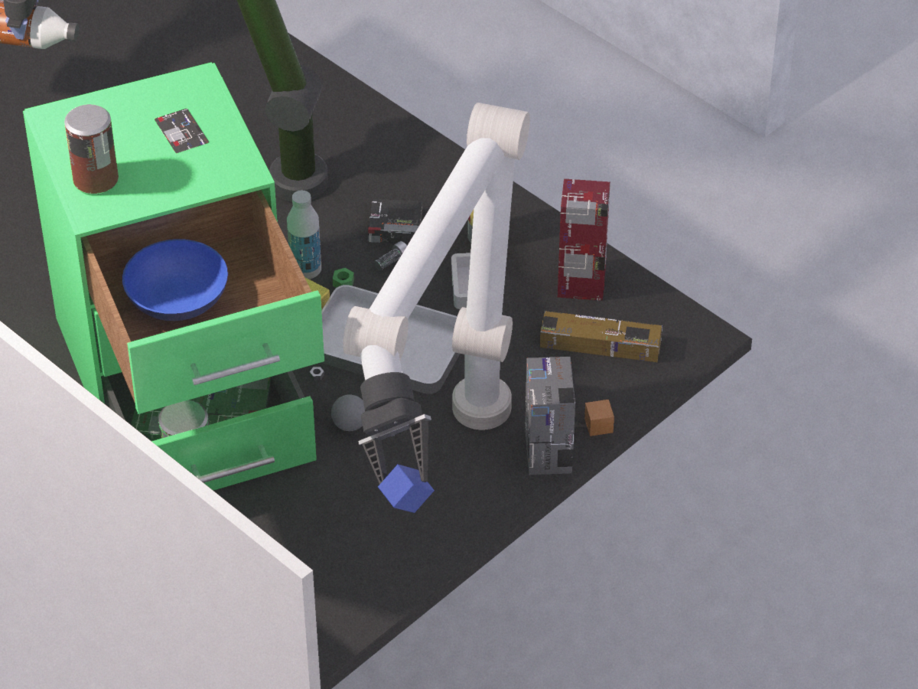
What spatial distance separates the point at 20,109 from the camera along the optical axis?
464.0cm

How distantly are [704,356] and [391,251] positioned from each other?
1.796 ft

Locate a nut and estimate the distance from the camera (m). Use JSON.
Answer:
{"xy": [343, 275], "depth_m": 4.348}

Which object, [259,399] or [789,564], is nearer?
[259,399]

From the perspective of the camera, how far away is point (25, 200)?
448.1cm

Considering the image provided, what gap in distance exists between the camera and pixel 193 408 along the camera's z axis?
13.109 feet

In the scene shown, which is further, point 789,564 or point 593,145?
point 593,145

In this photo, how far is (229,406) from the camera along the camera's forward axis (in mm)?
4121

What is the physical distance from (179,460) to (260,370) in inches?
10.27

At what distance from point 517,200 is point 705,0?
1.503 metres

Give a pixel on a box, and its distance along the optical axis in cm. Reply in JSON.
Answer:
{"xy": [583, 239], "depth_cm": 422.1}

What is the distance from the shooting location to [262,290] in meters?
3.911

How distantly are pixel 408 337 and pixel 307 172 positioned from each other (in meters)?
0.385

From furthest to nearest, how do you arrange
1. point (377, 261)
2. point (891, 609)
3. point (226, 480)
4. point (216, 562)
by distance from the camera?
point (891, 609) > point (377, 261) > point (226, 480) > point (216, 562)

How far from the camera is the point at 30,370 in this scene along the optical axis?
12.680 feet

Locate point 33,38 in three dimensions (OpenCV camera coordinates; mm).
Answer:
(-699, -502, 4362)

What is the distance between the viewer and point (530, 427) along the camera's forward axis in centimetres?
398.2

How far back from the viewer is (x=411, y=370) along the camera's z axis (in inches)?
165.66

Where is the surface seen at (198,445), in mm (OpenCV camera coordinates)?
(-387, 150, 3946)
